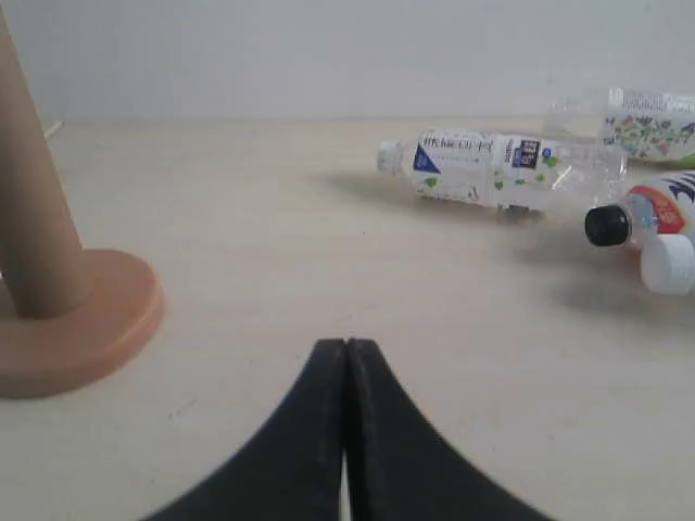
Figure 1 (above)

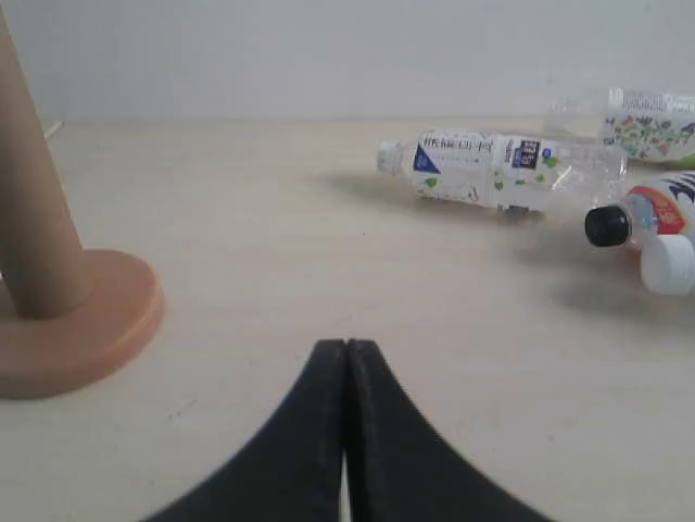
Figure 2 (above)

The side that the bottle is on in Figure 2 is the right.
